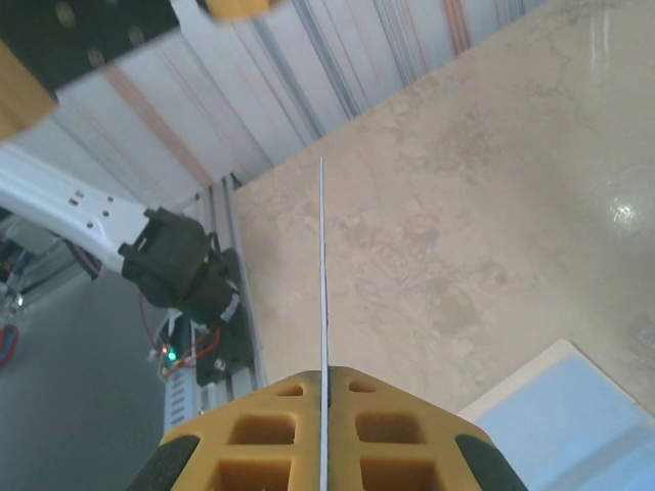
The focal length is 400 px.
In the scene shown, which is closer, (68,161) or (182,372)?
(182,372)

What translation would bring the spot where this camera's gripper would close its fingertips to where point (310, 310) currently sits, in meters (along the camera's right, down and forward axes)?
(-0.017, 0.041, 0.357)

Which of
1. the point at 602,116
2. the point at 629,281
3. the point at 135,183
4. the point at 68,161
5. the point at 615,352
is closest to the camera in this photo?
the point at 615,352

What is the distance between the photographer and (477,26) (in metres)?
0.698

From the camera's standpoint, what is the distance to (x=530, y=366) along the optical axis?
1.011 ft

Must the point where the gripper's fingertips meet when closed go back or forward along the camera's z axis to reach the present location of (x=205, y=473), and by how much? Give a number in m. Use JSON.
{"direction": "back", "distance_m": 0.039}

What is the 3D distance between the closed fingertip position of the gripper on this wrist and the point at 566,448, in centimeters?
25.6

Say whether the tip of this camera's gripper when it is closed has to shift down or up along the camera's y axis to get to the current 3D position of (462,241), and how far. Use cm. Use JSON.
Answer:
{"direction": "up", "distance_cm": 3.5}

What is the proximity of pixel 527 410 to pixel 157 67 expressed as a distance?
0.646m

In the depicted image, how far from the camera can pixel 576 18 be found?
1.889 feet

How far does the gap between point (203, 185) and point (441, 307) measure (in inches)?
20.96

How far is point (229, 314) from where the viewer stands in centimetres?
48.4

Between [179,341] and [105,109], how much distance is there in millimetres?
387

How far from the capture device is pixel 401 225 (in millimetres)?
470

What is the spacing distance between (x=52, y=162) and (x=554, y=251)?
28.82 inches

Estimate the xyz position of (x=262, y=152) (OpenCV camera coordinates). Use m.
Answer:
(-0.115, -0.166, 0.744)

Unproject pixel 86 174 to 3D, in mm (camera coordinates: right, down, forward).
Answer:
(-408, -118, 685)

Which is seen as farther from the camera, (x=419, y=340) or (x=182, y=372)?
(x=182, y=372)

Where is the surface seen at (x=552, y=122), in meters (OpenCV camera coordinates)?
(0.265, -0.141, 0.467)

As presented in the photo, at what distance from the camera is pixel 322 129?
2.444ft

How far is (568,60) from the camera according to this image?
20.63 inches

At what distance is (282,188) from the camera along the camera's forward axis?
0.637 m

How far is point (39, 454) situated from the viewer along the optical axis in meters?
0.499

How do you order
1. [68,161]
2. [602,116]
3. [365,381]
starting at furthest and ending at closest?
[68,161], [602,116], [365,381]

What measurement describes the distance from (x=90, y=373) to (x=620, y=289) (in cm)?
62.6

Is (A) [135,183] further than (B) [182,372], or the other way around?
(A) [135,183]

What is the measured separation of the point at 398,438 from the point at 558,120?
0.501 m
